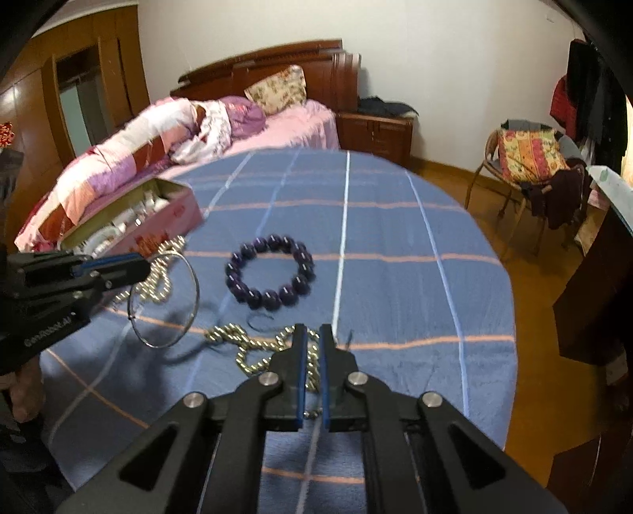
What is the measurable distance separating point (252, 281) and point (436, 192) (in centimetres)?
26.0

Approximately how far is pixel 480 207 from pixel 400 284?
165.2 centimetres

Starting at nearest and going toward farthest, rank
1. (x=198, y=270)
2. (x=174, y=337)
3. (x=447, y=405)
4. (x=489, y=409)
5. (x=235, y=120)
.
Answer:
(x=447, y=405) → (x=489, y=409) → (x=174, y=337) → (x=198, y=270) → (x=235, y=120)

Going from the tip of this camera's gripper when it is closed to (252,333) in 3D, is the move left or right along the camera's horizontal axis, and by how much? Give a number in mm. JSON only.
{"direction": "left", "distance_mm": 42}

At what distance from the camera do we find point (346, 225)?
0.25 metres

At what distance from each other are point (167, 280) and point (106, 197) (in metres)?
0.92

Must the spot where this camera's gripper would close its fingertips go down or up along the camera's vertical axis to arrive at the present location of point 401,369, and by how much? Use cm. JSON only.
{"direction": "down", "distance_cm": 2.6}

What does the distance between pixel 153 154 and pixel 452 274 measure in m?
1.14

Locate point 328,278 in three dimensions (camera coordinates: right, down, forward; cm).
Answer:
(1.7, 0.7, 20.5)

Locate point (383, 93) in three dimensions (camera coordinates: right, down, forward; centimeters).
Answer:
(59.0, -138.3, 146.3)

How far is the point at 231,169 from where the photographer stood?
0.38m

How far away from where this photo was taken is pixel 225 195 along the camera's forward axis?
1.065ft

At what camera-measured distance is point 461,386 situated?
117 millimetres

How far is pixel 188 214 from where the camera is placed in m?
0.27

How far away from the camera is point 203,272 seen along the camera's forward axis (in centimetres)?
22.3

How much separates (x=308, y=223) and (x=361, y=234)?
59 mm

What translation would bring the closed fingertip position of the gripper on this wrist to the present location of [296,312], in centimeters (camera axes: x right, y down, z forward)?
(-1.1, -0.4, 5.4)

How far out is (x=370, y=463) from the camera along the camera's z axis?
0.05m

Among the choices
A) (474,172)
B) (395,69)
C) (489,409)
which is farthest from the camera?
(474,172)

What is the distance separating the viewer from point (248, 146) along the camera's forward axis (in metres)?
0.99

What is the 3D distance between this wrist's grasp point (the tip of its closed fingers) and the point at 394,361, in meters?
0.06

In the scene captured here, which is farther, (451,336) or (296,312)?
(296,312)

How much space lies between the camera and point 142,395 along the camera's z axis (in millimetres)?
134

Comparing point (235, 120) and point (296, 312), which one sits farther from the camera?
point (235, 120)

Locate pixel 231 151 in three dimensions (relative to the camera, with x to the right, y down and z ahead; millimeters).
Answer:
(-348, -535, 964)

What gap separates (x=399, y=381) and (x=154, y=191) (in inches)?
16.86

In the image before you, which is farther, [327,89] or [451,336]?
[327,89]
